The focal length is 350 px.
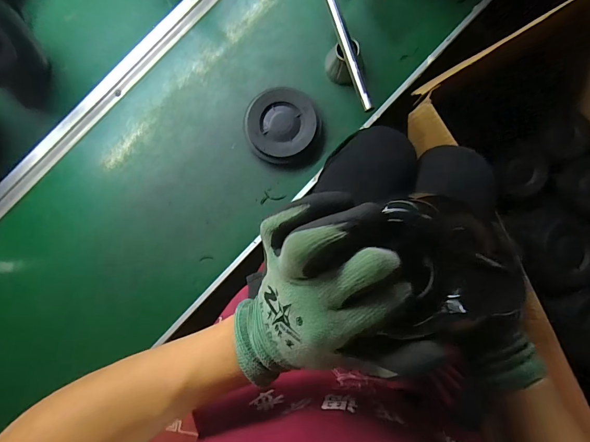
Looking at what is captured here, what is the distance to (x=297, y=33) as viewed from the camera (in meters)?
0.587

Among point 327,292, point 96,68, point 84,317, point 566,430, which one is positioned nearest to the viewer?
point 327,292

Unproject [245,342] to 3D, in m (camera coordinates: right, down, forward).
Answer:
(-0.035, 0.087, 0.252)

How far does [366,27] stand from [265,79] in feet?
0.648

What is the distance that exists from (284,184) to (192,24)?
1.044 feet

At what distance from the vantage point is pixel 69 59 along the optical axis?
599 millimetres

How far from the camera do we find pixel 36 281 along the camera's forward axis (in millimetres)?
573

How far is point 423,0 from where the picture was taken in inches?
24.38

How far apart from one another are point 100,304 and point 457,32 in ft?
2.410

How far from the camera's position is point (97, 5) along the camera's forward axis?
611 millimetres

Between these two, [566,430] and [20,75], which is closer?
[566,430]

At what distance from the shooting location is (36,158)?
57.9 centimetres

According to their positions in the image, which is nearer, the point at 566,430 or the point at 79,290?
the point at 566,430

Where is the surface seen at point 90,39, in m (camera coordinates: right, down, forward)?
(-0.352, -0.313, 0.604)

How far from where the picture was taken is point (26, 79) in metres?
0.573

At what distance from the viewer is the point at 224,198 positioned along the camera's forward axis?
57.7 centimetres

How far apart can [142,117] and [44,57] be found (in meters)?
0.186

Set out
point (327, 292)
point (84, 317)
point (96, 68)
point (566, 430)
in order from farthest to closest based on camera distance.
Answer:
1. point (96, 68)
2. point (84, 317)
3. point (566, 430)
4. point (327, 292)

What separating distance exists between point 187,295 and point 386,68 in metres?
0.502

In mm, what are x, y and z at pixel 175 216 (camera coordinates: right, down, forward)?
(-197, -7, 577)

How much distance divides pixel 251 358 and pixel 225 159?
39.4 cm

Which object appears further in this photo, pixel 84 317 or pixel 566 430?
pixel 84 317

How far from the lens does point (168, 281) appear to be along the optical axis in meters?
0.577
